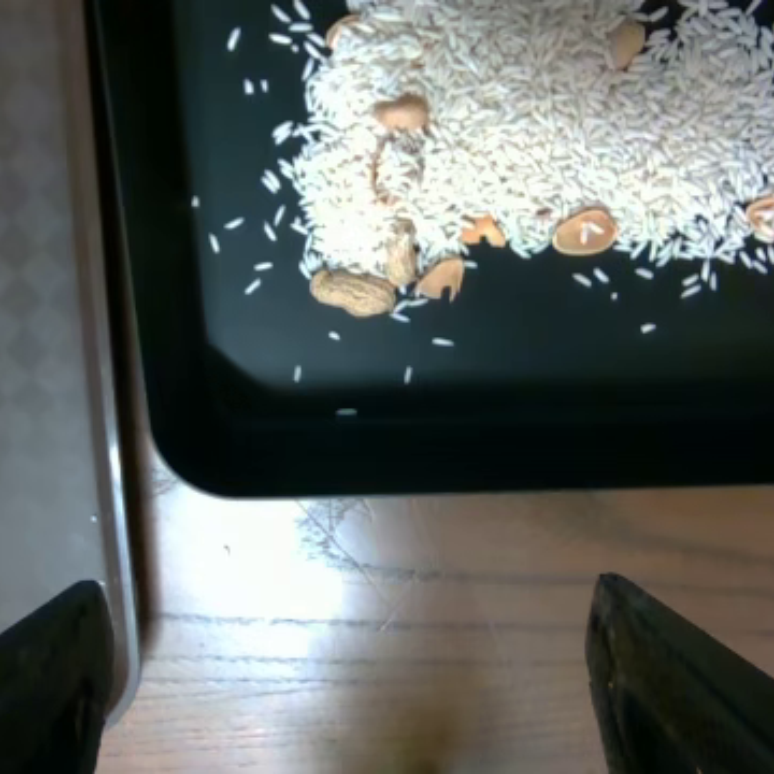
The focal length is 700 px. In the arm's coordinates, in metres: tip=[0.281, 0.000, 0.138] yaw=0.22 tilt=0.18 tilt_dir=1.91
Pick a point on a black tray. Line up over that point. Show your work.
Black tray: at (751, 396)
Spot straight below the gripper: (347, 377)
Offset right in the picture ≈ 0.137 m
Offset up in the picture ≈ -0.005 m
Picture right, in the arm's axes = (cos(yaw), sin(yaw)) = (cos(0.22), sin(0.22)) = (0.976, 0.218)
Picture up, in the arm's axes = (-sin(yaw), cos(yaw)) = (-0.218, 0.976)
Move = offset right × picture right + offset up × picture up = 0.137 × (0.976, 0.218) + (-0.005) × (-0.218, 0.976) = (0.135, 0.025) m
Target = tip + move = (0.281, 0.000) + (0.135, 0.025) = (0.416, 0.025) m
Length of the move = √(0.135² + 0.025²) = 0.137 m
Lined up before moving (within 0.02 m)? 0.137 ≥ 0.02, so no
